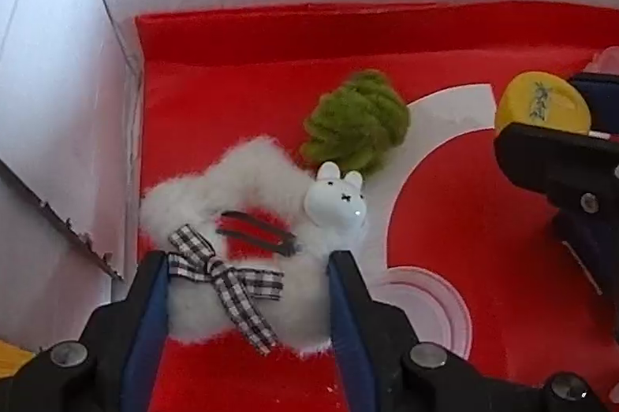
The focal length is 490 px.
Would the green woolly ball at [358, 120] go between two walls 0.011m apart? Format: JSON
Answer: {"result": false}
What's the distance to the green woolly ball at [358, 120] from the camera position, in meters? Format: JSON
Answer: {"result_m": 0.147}
